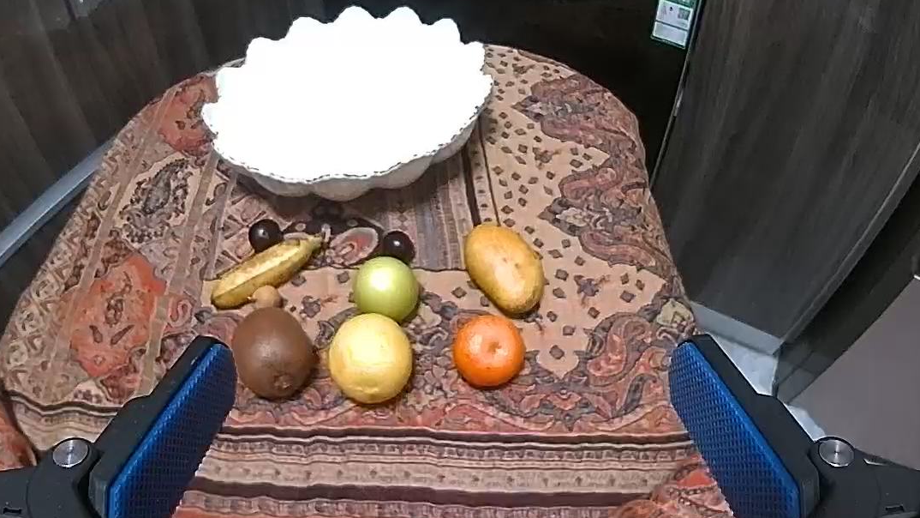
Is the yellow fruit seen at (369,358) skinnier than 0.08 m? Yes
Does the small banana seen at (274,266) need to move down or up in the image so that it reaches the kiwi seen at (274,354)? Down
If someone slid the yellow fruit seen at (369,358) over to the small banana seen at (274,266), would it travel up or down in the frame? Up
